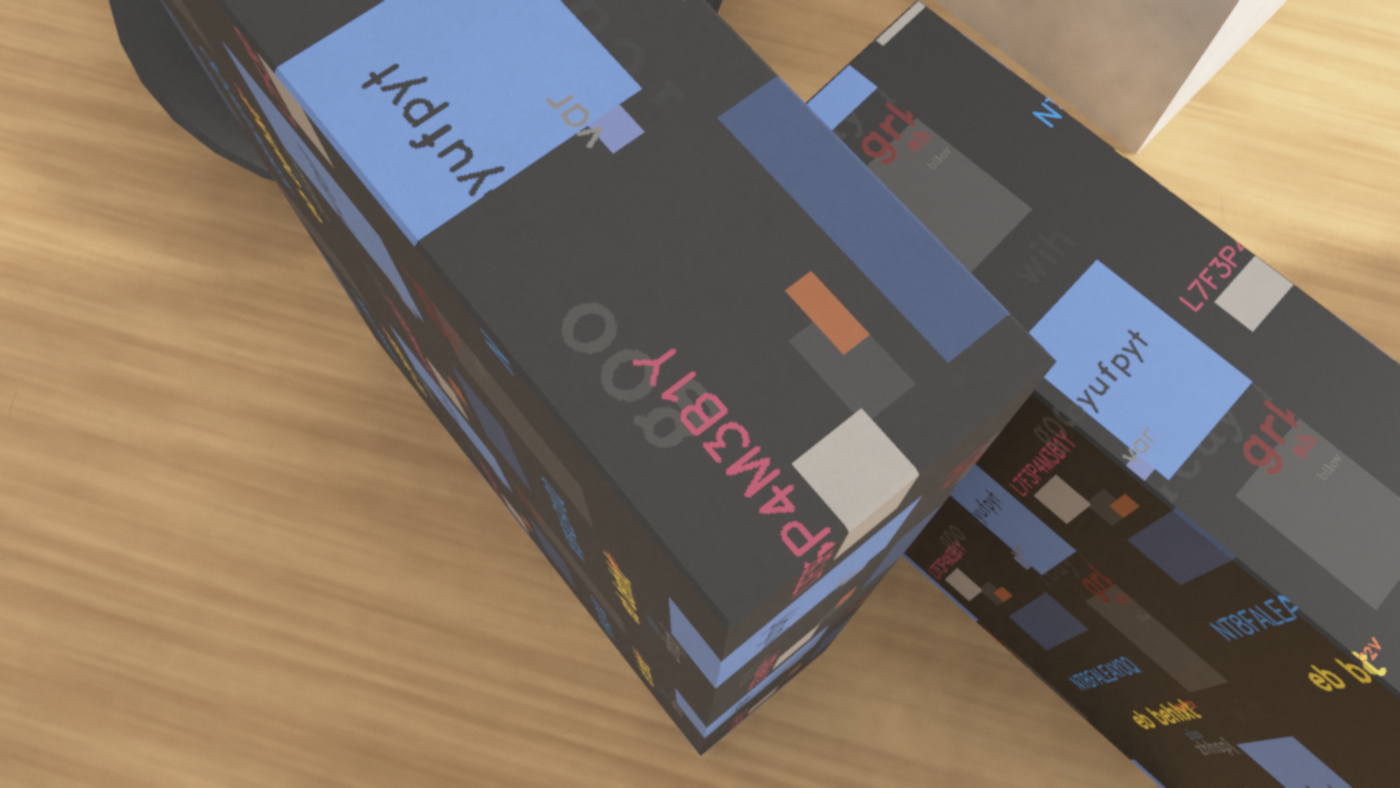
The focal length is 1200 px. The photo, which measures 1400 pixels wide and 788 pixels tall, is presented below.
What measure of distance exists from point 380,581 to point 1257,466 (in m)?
0.287

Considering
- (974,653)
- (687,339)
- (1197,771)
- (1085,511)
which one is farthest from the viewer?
(974,653)

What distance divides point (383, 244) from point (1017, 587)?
238 mm

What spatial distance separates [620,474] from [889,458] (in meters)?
0.034

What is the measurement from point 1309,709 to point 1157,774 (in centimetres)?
12.6

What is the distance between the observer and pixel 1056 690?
405 millimetres

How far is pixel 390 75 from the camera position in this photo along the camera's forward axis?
16.7 cm

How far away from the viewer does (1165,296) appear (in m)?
0.272

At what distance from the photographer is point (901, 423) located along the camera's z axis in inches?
5.93

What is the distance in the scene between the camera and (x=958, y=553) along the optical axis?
14.87 inches

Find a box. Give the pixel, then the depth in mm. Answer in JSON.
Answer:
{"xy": [636, 306], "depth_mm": 156}

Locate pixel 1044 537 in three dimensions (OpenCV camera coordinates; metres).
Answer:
(0.092, 0.038, 0.318)

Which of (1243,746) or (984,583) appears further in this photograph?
(984,583)

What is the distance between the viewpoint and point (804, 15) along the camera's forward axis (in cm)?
50.2

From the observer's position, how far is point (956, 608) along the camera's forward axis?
1.372ft

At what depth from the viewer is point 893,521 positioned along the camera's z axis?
0.179m

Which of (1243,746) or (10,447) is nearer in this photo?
(1243,746)

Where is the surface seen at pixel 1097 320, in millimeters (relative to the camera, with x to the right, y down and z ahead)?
(90, -17, 270)
